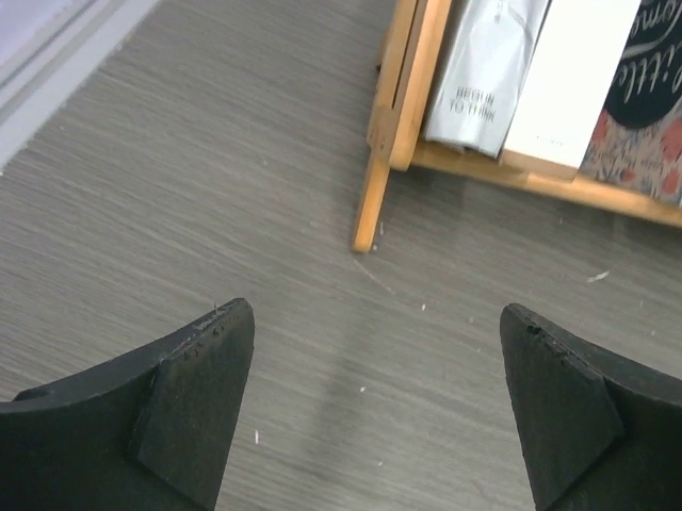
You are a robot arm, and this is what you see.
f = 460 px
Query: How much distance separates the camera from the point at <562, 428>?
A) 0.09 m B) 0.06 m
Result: A
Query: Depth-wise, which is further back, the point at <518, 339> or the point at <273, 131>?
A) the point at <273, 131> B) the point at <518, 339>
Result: A
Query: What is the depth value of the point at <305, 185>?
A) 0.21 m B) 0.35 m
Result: B
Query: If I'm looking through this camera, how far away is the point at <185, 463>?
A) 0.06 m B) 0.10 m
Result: B
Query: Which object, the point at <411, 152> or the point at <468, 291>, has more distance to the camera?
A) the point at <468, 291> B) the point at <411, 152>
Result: A
